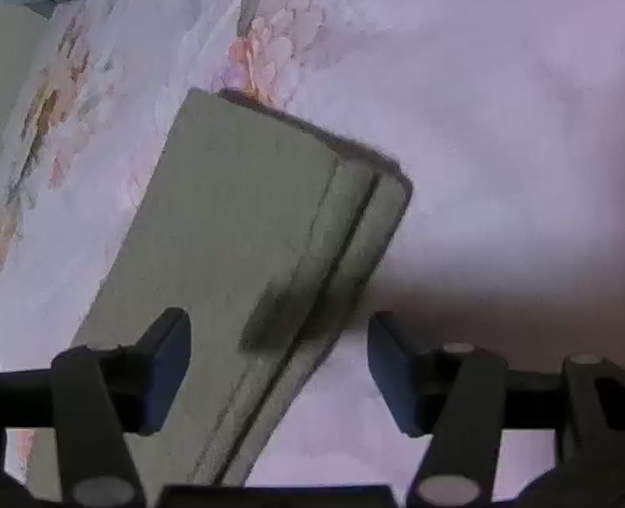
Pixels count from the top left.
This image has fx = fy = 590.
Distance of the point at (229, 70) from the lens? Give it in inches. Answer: Approximately 10.7 in.
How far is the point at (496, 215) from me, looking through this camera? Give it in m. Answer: Roughly 0.141 m.
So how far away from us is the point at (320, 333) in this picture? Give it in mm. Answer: It's roughly 164 mm from the lens.
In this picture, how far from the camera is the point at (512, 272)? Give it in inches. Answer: Roughly 5.3 in.
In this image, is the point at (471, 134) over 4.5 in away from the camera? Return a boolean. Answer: True
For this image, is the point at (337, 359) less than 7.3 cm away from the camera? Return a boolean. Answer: False
